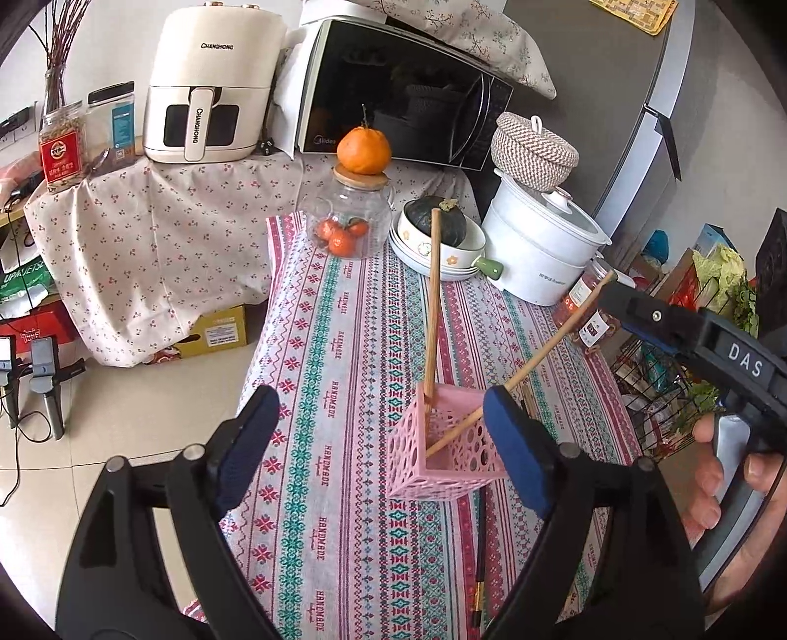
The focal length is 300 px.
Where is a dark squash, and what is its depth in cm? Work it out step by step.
Position in the image: (416, 209)
Edges: (409, 201), (466, 230)
Apparent size = sqrt((466 - 409)**2 + (230 - 201)**2) = 64 px
Physical size ~ 10.1 cm
Depth = focal length * physical size / apparent size = 300 * 10.1 / 64 = 47.3 cm
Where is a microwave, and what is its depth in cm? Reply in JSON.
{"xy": [436, 101], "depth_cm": 47.2}
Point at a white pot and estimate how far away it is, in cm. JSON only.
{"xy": [550, 221], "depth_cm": 39.2}
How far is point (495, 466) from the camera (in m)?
0.193
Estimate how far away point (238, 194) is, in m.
0.472
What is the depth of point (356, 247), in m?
0.477
